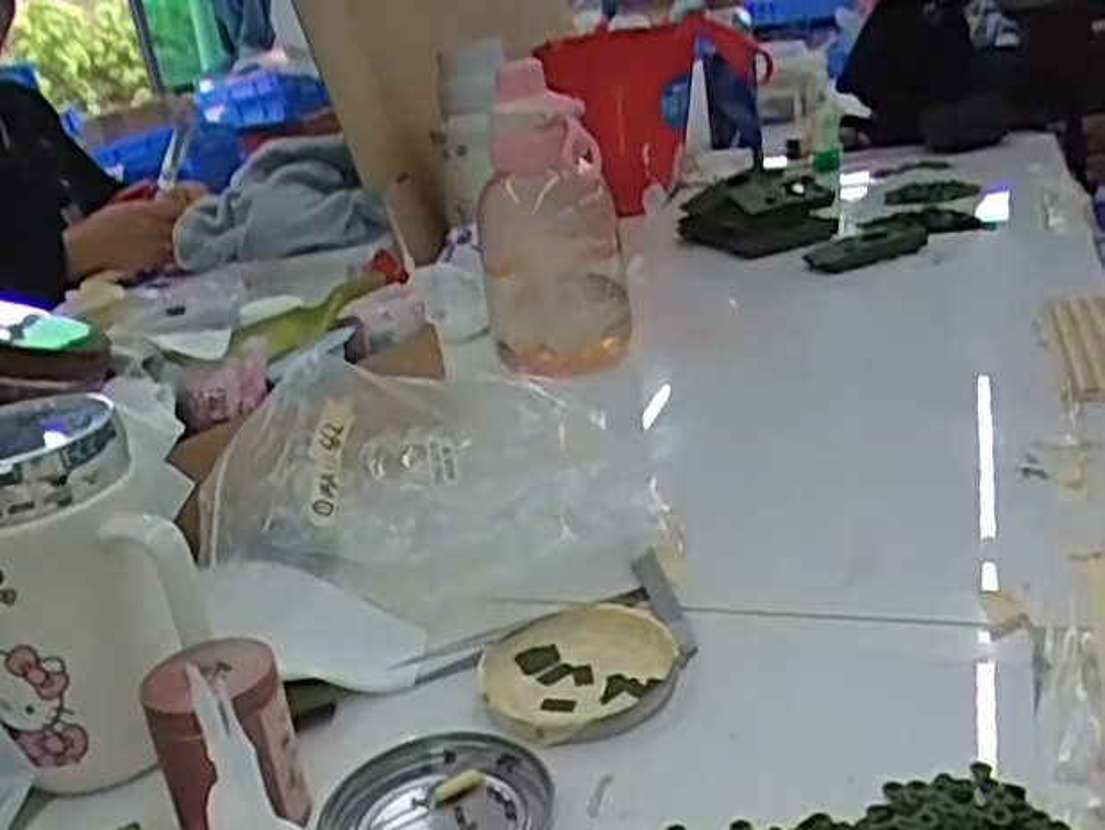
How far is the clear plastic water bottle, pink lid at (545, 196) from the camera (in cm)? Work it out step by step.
Edges: (524, 58), (567, 377)
Actual size: about 24.3 cm
Apparent size = sqrt((567 - 524)^2 + (377 - 58)^2) = 322 px
Focal length: about 1150 px
Depth = focal length * actual size / apparent size = 1150 * 24.3 / 322 = 86.8 cm
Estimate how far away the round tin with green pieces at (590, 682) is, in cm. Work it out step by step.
Edges: (481, 699), (678, 650)
Actual size: about 8.3 cm
Apparent size = sqrt((678 - 481)^2 + (699 - 650)^2) = 203 px
Depth = focal length * actual size / apparent size = 1150 * 8.3 / 203 = 47.0 cm
